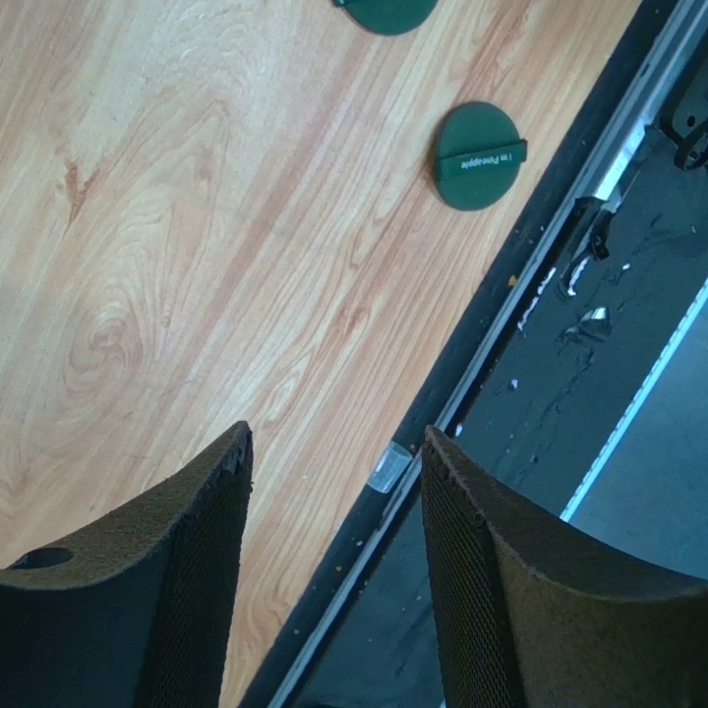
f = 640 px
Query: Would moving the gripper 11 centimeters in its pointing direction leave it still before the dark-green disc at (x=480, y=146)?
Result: yep
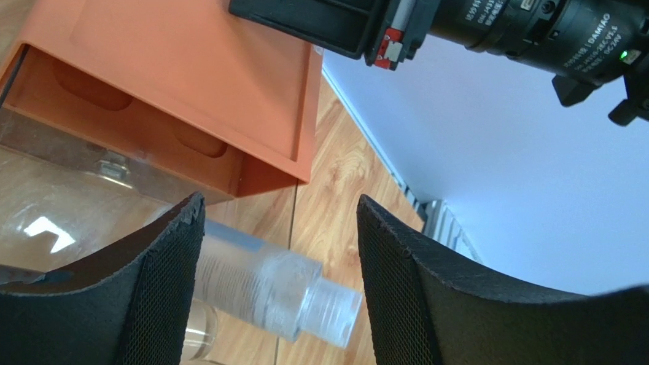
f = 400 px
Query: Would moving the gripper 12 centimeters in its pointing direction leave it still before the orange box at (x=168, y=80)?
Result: nope
